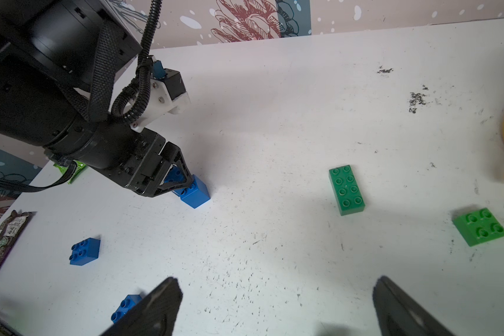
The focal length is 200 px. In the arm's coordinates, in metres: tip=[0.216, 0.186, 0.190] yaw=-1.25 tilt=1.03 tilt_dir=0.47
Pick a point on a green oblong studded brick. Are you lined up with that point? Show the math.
Green oblong studded brick: at (343, 181)
Where the gripper would land if it went straight down: (313, 298)
Error right in the picture: about 0.057 m
Error up in the picture: about 0.136 m
Picture right, in the arm's axes = (cos(yaw), sin(yaw)) = (cos(-1.25), sin(-1.25)) = (0.315, -0.949)
Picture up, in the arm's axes = (-sin(yaw), cos(yaw)) = (0.949, 0.315)
Move = error right * picture right + error up * picture up = 0.057 * (0.315, -0.949) + 0.136 * (0.949, 0.315) = (0.147, -0.011) m
Goal = tip + move = (0.216, 0.186) + (0.147, -0.011) = (0.363, 0.175) m
Distance to move = sqrt(0.147^2 + (-0.011)^2) = 0.147 m
Lined up (within 0.02 m)? 0.147 >= 0.02, so no
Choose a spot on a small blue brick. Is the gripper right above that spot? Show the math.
Small blue brick: at (85, 248)
Where the gripper would land if it went straight down: (313, 298)
Error right in the picture: about -0.371 m
Error up in the picture: about 0.063 m
Picture right, in the arm's axes = (cos(yaw), sin(yaw)) = (cos(-1.25), sin(-1.25)) = (0.315, -0.949)
Picture up, in the arm's axes = (-sin(yaw), cos(yaw)) = (0.949, 0.315)
Move = error right * picture right + error up * picture up = -0.371 * (0.315, -0.949) + 0.063 * (0.949, 0.315) = (-0.057, 0.372) m
Goal = tip + move = (0.216, 0.186) + (-0.057, 0.372) = (0.159, 0.558) m
Distance to move = sqrt((-0.057)^2 + 0.372^2) = 0.376 m
Lined up (within 0.02 m)? 0.376 >= 0.02, so no
